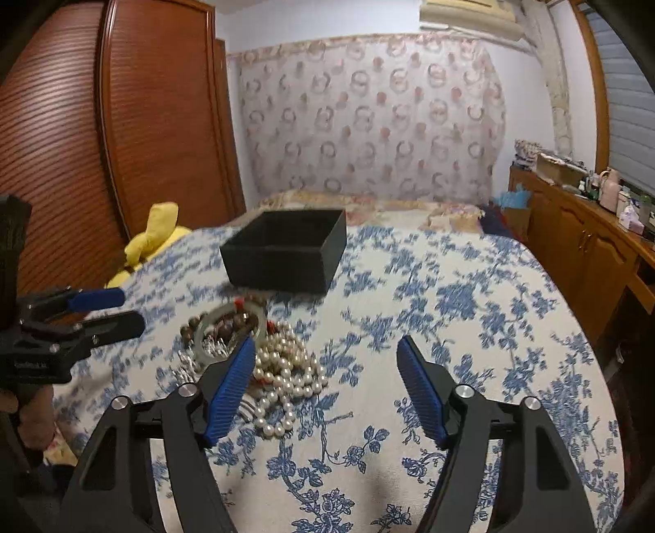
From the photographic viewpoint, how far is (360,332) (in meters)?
0.23

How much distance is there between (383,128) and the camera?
177.1cm

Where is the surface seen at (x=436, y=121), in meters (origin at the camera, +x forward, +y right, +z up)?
(1.608, 0.885, 1.243)

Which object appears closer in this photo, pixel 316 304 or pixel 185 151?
pixel 316 304

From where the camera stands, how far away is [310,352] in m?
0.21

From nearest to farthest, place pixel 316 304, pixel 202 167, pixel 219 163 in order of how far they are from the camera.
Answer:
pixel 316 304
pixel 202 167
pixel 219 163

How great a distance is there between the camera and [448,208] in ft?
4.12

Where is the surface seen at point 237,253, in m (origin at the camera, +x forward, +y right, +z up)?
(0.273, -0.101, 0.025)

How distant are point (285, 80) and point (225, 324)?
7.472ft

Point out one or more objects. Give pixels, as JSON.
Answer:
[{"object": "pearl necklace", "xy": [286, 369]}]

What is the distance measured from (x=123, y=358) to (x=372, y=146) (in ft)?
6.98

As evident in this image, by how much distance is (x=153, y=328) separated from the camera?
250 millimetres

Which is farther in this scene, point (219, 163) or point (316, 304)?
point (219, 163)

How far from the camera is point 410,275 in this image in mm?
294

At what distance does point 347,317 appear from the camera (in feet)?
0.81

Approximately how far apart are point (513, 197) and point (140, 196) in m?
2.19

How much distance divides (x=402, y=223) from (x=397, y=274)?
3.044 feet

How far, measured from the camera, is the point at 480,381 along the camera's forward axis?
0.16 metres
